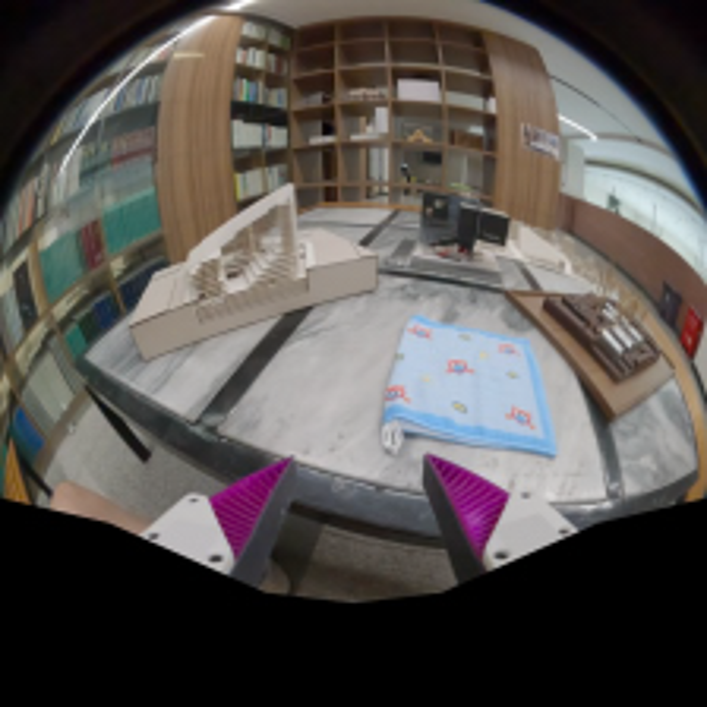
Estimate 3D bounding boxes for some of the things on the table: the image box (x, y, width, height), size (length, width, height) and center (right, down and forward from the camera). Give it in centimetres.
1. light blue towel: [382, 316, 174, 142]; [28.5, 25.4, 1.8]; [18.6, 3.7, 39.4] cm

